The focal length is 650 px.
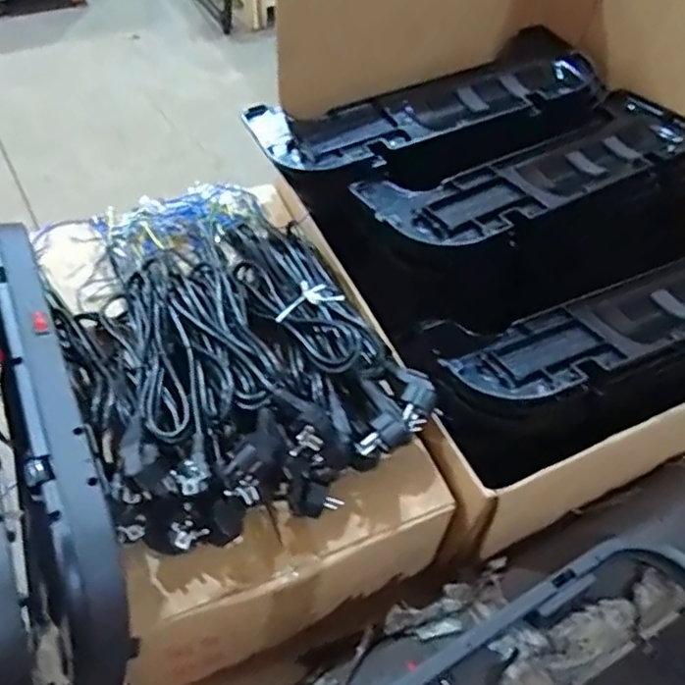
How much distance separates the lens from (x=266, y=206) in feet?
3.040

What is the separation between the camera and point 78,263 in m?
0.823

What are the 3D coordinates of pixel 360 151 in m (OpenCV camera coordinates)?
(0.022, -0.234, 0.797)

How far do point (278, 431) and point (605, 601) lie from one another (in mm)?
361

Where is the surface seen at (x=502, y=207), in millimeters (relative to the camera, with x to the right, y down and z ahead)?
(186, -156, 753)

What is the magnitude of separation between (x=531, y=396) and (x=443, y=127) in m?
0.372

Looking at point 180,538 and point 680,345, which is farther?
point 680,345

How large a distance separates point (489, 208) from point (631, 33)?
0.441m

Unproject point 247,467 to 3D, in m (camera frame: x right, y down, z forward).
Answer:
(-0.081, 0.107, 0.555)

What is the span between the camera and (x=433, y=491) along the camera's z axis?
0.642m

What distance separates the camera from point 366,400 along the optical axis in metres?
0.656

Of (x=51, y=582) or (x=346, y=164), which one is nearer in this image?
(x=51, y=582)

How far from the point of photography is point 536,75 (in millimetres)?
904

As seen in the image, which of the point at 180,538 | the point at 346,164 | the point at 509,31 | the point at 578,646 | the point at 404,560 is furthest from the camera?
the point at 509,31

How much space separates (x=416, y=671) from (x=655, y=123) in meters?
0.778

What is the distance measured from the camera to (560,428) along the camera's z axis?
715 millimetres

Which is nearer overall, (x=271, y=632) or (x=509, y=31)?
(x=271, y=632)

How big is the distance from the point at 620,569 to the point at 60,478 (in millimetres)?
540

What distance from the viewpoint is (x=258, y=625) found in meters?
0.633

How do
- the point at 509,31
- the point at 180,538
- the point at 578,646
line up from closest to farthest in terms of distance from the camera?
the point at 180,538 < the point at 578,646 < the point at 509,31

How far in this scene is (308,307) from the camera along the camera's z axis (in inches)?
27.74

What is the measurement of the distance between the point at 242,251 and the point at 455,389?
29.3cm

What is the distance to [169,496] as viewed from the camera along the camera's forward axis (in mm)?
605
